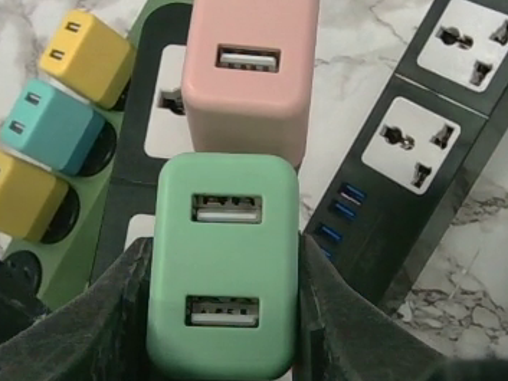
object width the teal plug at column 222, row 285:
2.5 cm
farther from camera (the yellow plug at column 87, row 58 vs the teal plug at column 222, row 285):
the yellow plug
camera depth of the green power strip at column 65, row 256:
36.2 cm
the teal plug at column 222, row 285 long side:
4.0 cm
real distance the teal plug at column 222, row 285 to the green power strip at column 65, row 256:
27.6 cm
